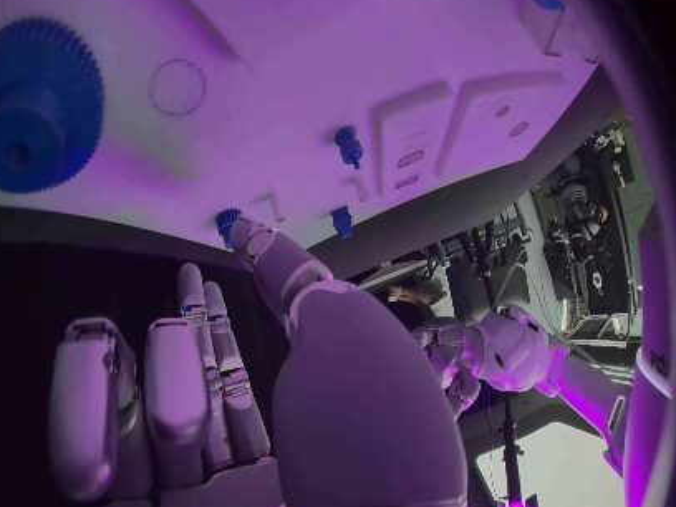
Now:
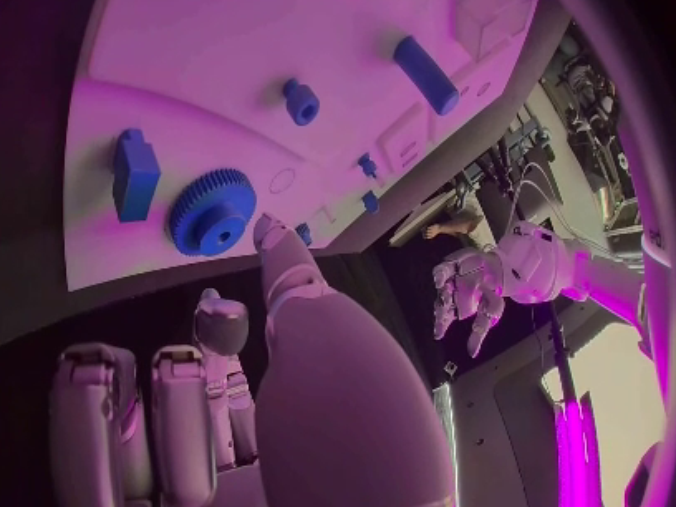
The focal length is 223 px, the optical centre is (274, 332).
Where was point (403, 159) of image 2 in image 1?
[399, 175]
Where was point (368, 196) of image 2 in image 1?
[341, 213]
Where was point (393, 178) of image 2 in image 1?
[378, 202]
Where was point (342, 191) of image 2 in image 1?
[303, 182]
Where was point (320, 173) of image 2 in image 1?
[267, 116]
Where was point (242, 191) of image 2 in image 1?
[65, 59]
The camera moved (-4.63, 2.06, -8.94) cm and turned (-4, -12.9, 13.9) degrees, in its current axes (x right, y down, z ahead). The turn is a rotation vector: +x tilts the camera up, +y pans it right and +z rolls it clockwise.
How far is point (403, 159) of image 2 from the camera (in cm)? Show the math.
Match in image 1: (399, 175)
Lens distortion: too large to triangulate
Depth by eye ~ 21.5 cm
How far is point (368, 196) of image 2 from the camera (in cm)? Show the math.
Match in image 1: (341, 213)
Lens distortion: too large to triangulate
Depth by eye ~ 27.6 cm
